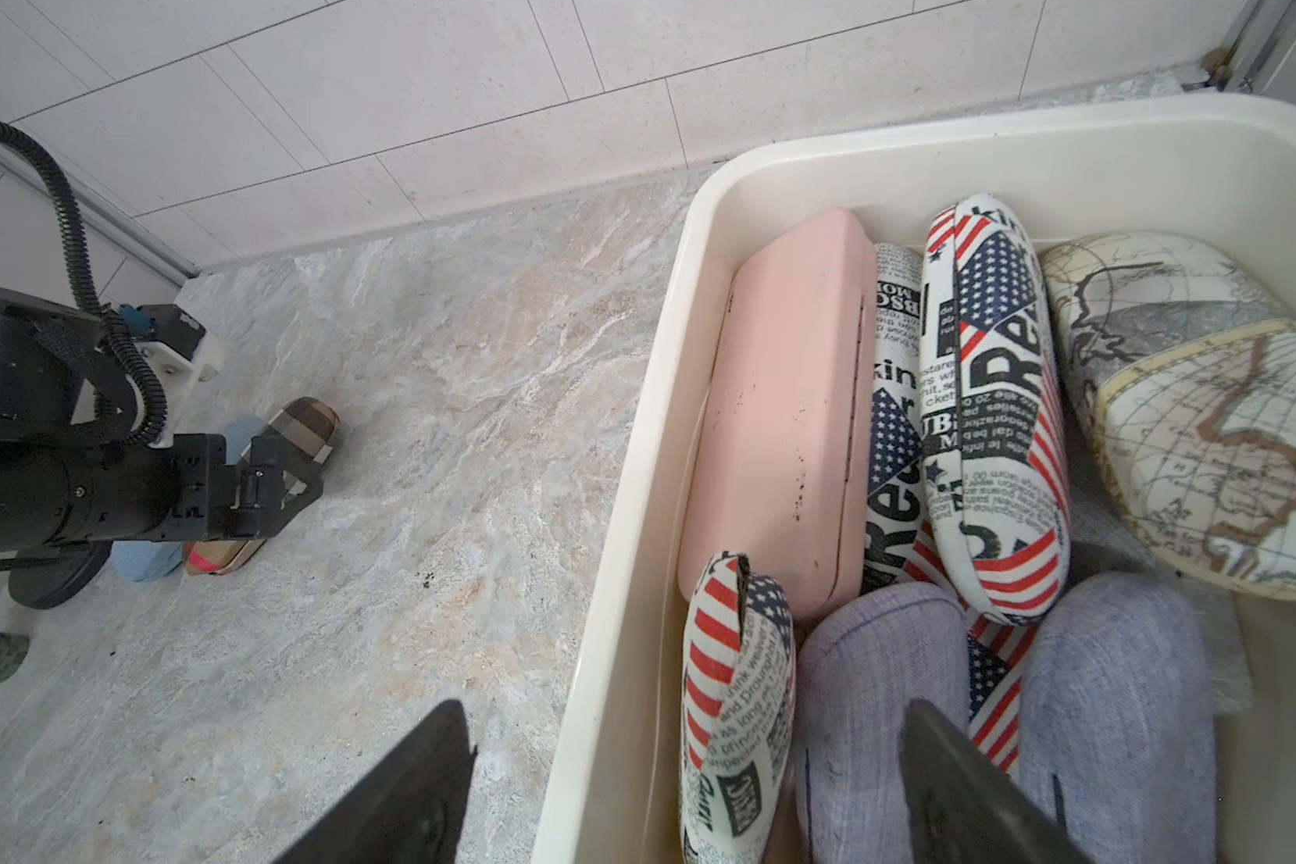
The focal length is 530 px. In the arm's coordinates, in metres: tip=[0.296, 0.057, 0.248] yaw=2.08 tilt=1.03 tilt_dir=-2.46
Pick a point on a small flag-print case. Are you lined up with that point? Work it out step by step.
Small flag-print case: at (737, 697)
Spot straight below the gripper: (712, 733)
Offset right in the picture ≈ 0.007 m
Offset up in the picture ≈ 0.006 m
Picture right, in the arm's axes = (cos(yaw), sin(yaw)) = (cos(2.08), sin(2.08)) = (-0.487, 0.873)
Picture up, in the arm's axes = (-sin(yaw), cos(yaw)) = (-0.873, -0.487)
Move = offset right × picture right + offset up × picture up = 0.007 × (-0.487, 0.873) + 0.006 × (-0.873, -0.487) = (-0.009, 0.003) m
Goal = tip + move = (0.296, 0.057) + (-0.009, 0.003) = (0.287, 0.060) m
Distance to move = √((-0.009)² + 0.003²) = 0.009 m
Lined up (within 0.02 m)? 0.009 < 0.02, so yes
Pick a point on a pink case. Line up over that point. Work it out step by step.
Pink case: at (776, 413)
Spot straight below the gripper: (712, 733)
Offset right in the picture ≈ 0.018 m
Offset up in the picture ≈ 0.101 m
Picture right, in the arm's axes = (cos(yaw), sin(yaw)) = (cos(2.08), sin(2.08)) = (-0.487, 0.873)
Picture up, in the arm's axes = (-sin(yaw), cos(yaw)) = (-0.873, -0.487)
Move = offset right × picture right + offset up × picture up = 0.018 × (-0.487, 0.873) + 0.101 × (-0.873, -0.487) = (-0.097, -0.033) m
Goal = tip + move = (0.296, 0.057) + (-0.097, -0.033) = (0.199, 0.024) m
Distance to move = √((-0.097)² + (-0.033)²) = 0.102 m
Lined up already (within 0.02 m)? 0.102 ≥ 0.02, so no
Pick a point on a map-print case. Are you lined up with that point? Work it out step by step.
Map-print case: at (1231, 413)
Spot straight below the gripper: (712, 733)
Offset right in the picture ≈ 0.147 m
Offset up in the picture ≈ 0.076 m
Picture right, in the arm's axes = (cos(yaw), sin(yaw)) = (cos(2.08), sin(2.08)) = (-0.487, 0.873)
Picture up, in the arm's axes = (-sin(yaw), cos(yaw)) = (-0.873, -0.487)
Move = offset right × picture right + offset up × picture up = 0.147 × (-0.487, 0.873) + 0.076 × (-0.873, -0.487) = (-0.138, 0.091) m
Goal = tip + move = (0.296, 0.057) + (-0.138, 0.091) = (0.158, 0.148) m
Distance to move = √((-0.138)² + 0.091²) = 0.165 m
Lined up (within 0.02 m)? 0.165 ≥ 0.02, so no
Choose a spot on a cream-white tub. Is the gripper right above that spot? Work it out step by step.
Cream-white tub: at (655, 413)
Spot straight below the gripper: (712, 733)
Offset right in the picture ≈ -0.028 m
Offset up in the picture ≈ 0.102 m
Picture right, in the arm's axes = (cos(yaw), sin(yaw)) = (cos(2.08), sin(2.08)) = (-0.487, 0.873)
Picture up, in the arm's axes = (-sin(yaw), cos(yaw)) = (-0.873, -0.487)
Move = offset right × picture right + offset up × picture up = -0.028 × (-0.487, 0.873) + 0.102 × (-0.873, -0.487) = (-0.075, -0.074) m
Goal = tip + move = (0.296, 0.057) + (-0.075, -0.074) = (0.221, -0.017) m
Distance to move = √((-0.075)² + (-0.074)²) = 0.105 m
Lined up (within 0.02 m)? 0.105 ≥ 0.02, so no
